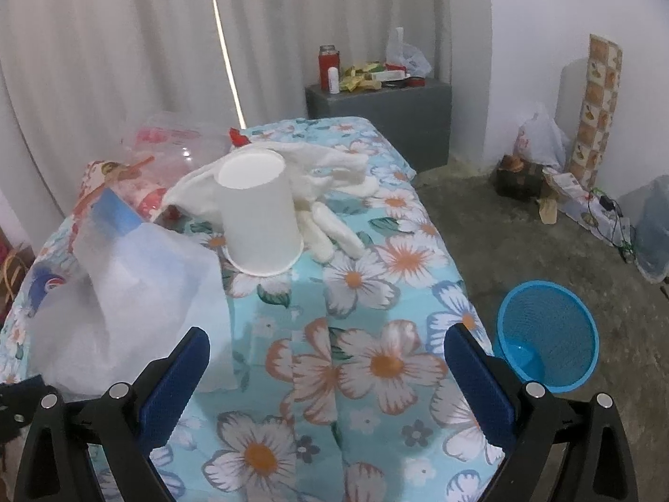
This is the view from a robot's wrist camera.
Please work out how wide the white paper cup located at <255, 200> is. Report lengths in mm. Write numbers in words.
fifty-five millimetres
Give an estimate of the overall length of the white paper cup located at <255, 200>. Report lengths in mm. Write numbers in words.
one hundred three millimetres
I need to know which is nearer the camera, the white paper cup located at <255, 200> or the floral quilt located at <347, 435>.
the floral quilt
I'd like the distance from the camera to the blue basket located at <546, 333>. Report lengths in mm. Write numbers in words.
five hundred twenty-seven millimetres
